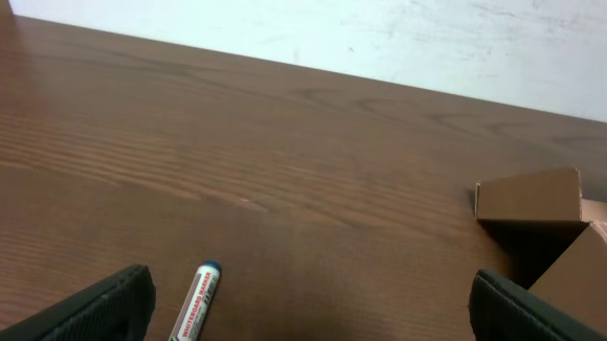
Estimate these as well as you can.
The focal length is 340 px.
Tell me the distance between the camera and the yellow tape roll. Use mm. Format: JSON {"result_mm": null}
Camera distance of pixel 51,175? Use mm. Format: JSON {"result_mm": 313}
Point to the whiteboard marker, then give the depth in mm. Format: JSON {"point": [195, 311], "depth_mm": 219}
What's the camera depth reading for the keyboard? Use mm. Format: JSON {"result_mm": null}
What is the distance between pixel 134,313 and pixel 519,169, measured point to point? Use mm. Format: JSON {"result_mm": 463}
